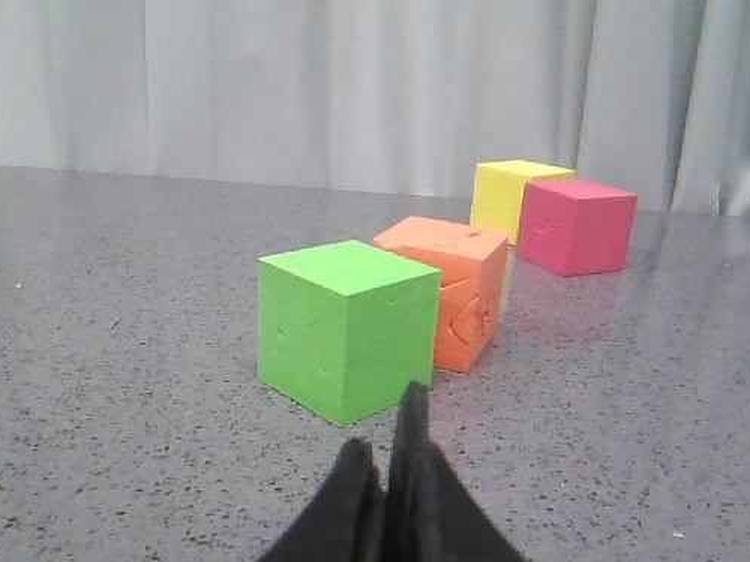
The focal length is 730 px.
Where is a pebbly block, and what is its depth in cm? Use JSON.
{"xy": [575, 221], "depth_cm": 52.7}
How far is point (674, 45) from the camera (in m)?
0.73
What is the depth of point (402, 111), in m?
0.76
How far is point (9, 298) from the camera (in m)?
0.43
